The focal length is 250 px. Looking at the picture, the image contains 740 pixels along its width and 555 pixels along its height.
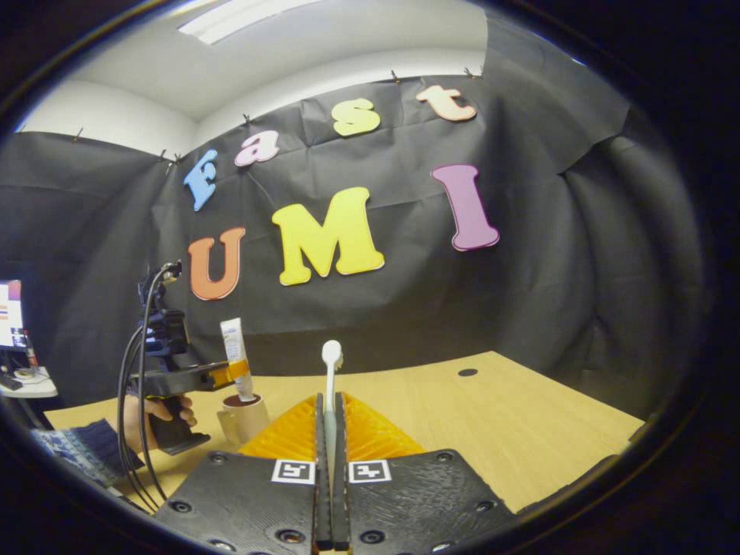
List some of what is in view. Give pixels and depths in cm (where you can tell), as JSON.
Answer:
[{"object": "cup", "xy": [243, 416], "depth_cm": 28.7}, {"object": "toothbrush", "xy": [331, 385]}, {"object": "tube", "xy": [233, 338]}]

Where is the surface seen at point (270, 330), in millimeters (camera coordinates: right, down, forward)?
(-348, 214, 808)

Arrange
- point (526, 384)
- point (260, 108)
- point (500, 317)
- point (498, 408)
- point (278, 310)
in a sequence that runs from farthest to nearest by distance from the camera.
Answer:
point (260, 108) → point (278, 310) → point (500, 317) → point (526, 384) → point (498, 408)

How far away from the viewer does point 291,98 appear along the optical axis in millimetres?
1147

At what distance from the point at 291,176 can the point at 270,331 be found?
690mm

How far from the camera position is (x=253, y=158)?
3.099 ft

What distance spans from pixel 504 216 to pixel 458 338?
1.533 feet

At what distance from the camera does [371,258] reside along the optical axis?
0.776 meters

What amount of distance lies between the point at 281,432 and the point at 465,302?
72.0 cm

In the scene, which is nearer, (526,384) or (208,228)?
(526,384)

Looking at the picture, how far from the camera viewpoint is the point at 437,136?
78.3 centimetres

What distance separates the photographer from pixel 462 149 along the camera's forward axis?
747 millimetres

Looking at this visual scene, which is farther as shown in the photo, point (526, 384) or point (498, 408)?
point (526, 384)

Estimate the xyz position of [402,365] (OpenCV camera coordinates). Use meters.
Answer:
(0.114, 0.321, 0.751)

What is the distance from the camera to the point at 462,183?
724 millimetres

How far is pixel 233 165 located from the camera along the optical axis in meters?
0.963

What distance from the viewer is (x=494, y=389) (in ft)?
1.454

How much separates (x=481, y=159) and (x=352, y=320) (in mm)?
778
